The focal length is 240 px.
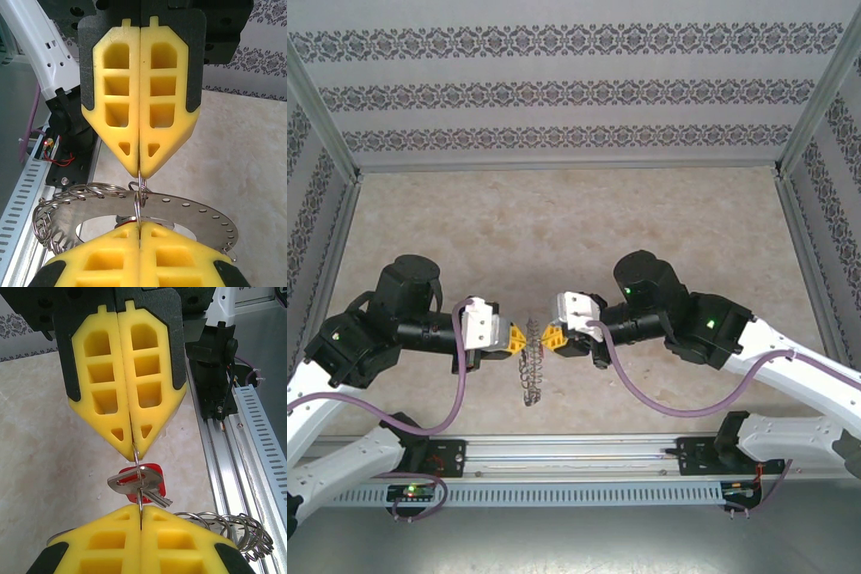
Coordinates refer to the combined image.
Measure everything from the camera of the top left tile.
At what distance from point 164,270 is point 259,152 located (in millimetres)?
537

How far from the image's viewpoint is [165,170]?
0.468m

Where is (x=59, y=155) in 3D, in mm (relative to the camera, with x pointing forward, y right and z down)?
(447, -161, 22)

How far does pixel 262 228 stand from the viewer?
1.362 ft

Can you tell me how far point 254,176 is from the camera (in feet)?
1.595

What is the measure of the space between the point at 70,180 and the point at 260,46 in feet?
1.919

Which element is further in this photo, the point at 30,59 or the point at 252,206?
the point at 252,206

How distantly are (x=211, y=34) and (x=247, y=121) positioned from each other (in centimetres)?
51.6

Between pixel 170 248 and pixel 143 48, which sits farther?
pixel 143 48

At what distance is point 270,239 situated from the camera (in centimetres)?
40.4

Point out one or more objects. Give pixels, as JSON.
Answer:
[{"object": "keyring", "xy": [137, 207]}]

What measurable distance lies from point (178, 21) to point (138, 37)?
17 mm

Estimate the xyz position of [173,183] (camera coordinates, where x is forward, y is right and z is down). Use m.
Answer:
(0.452, 0.058, 0.076)

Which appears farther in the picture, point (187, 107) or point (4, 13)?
point (4, 13)

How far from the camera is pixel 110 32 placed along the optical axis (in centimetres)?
9.6

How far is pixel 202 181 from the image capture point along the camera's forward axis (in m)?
0.462

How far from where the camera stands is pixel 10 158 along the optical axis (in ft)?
1.437

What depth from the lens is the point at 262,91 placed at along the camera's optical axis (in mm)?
732
